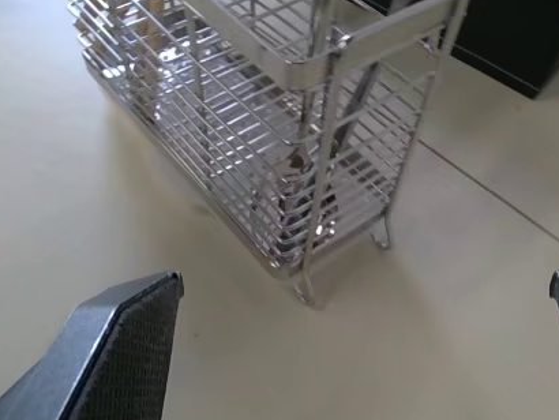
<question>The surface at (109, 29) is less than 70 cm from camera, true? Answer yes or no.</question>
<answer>Yes</answer>
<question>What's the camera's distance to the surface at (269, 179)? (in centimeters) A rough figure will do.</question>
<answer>24</answer>
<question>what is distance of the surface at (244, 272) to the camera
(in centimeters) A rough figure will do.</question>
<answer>27</answer>
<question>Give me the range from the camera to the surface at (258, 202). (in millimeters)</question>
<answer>263</answer>
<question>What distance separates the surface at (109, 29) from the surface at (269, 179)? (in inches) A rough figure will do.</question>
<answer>5</answer>
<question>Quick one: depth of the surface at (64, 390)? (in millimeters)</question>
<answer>60</answer>
